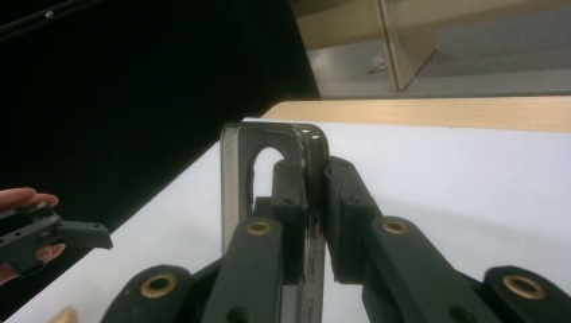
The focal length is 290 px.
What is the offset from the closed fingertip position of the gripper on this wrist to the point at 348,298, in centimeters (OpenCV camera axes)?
(4.2, 10.0, 12.0)

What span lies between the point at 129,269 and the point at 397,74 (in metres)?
1.662

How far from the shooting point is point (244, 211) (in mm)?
144

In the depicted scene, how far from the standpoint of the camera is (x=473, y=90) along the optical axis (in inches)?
56.84

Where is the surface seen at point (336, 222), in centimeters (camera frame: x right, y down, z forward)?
(1.5, 1.7, 8.3)

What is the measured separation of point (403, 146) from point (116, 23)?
1.169 m

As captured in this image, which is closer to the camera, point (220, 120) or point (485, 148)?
point (485, 148)

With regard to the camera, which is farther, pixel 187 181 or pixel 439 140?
pixel 187 181

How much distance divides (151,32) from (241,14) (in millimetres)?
416

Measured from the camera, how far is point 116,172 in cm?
111.0

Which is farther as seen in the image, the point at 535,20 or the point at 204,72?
the point at 535,20

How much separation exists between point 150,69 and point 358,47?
1.881 metres

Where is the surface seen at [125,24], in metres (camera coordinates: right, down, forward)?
(-0.602, -0.523, 1.100)

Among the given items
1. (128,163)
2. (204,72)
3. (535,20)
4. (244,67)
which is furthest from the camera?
(535,20)

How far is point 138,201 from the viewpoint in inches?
46.31

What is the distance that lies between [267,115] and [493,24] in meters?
2.046

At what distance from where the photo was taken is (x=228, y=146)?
138 millimetres

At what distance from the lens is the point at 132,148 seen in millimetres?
1147

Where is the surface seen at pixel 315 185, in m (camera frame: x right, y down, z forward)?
(0.011, 0.008, 0.103)

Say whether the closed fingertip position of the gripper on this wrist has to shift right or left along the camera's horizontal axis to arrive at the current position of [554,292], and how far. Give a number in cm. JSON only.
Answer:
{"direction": "right", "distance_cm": 4.1}

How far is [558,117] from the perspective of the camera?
0.308 metres

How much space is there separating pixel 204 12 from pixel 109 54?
0.458 m

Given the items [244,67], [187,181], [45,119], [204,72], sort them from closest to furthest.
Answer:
1. [187,181]
2. [45,119]
3. [204,72]
4. [244,67]

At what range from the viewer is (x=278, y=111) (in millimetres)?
617

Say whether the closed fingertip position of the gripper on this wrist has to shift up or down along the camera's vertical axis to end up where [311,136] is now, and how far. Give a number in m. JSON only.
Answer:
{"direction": "up", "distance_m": 0.018}

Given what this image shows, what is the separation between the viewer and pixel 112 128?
3.578ft

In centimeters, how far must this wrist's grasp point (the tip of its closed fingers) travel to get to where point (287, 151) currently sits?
1.5
